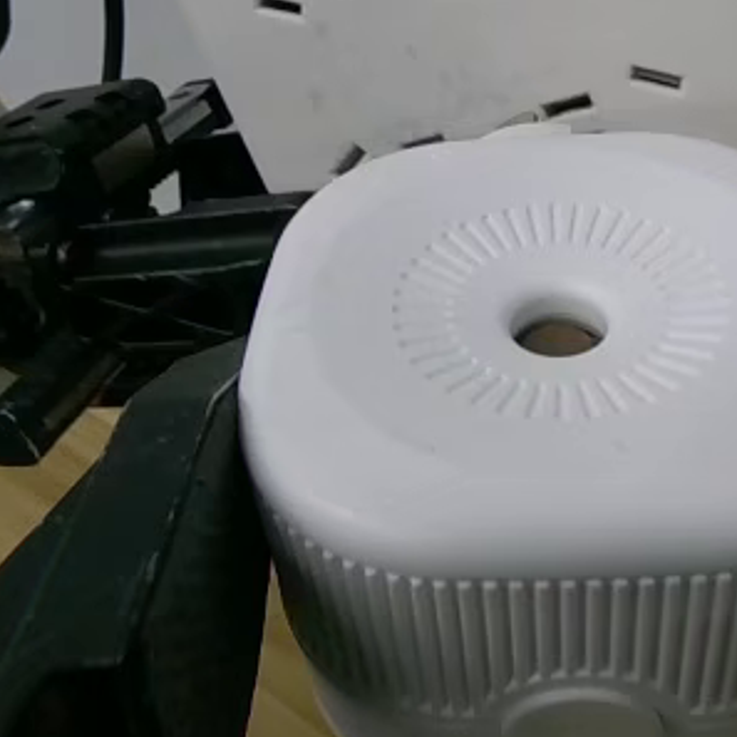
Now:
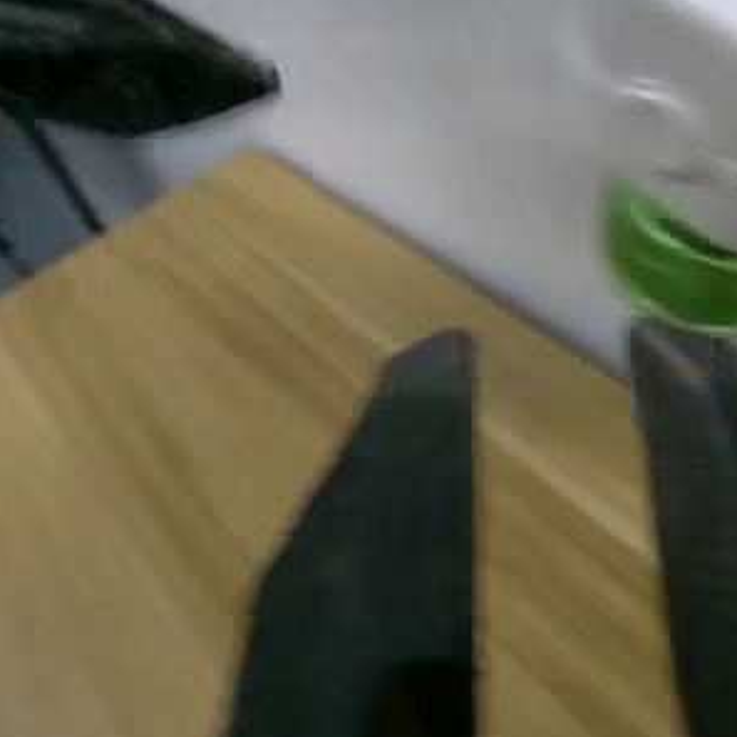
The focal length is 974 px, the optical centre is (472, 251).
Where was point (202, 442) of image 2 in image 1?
hidden
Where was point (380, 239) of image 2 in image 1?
hidden
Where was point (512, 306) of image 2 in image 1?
hidden
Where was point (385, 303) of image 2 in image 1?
hidden
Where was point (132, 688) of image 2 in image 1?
out of view
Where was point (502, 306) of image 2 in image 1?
hidden
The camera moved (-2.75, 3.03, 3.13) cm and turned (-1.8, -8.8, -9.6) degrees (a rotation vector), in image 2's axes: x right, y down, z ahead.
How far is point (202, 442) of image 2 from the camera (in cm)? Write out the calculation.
Same point in image 1: hidden, so can't triangulate
Estimated depth ≈ 48.4 cm
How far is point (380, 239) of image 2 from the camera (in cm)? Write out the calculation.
Same point in image 1: hidden, so can't triangulate
Estimated depth ≈ 57.7 cm
